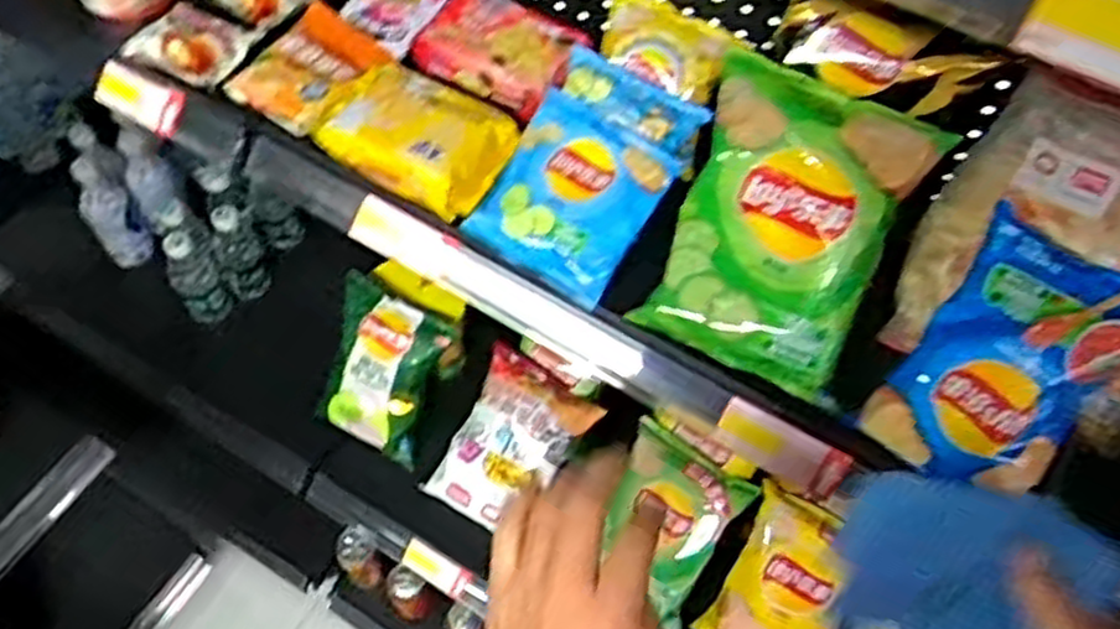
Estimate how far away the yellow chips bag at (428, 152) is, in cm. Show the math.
Edges: (335, 106), (490, 188)
Physical size: about 14.7 cm
Apparent size = sqrt((490 - 335)^2 + (188 - 106)^2) = 175 px
Focal length: about 910 px
Depth = focal length * physical size / apparent size = 910 * 14.7 / 175 = 76.4 cm
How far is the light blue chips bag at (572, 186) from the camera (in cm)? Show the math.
Edges: (617, 125), (524, 271)
Physical size: about 14.2 cm
Apparent size = sqrt((617 - 524)^2 + (271 - 125)^2) = 173 px
Depth = focal length * physical size / apparent size = 910 * 14.2 / 173 = 74.7 cm
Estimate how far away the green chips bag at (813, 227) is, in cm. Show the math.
Edges: (838, 92), (726, 367)
Physical size: about 21.3 cm
Apparent size = sqrt((838 - 726)^2 + (367 - 92)^2) = 297 px
Depth = focal length * physical size / apparent size = 910 * 21.3 / 297 = 65.3 cm
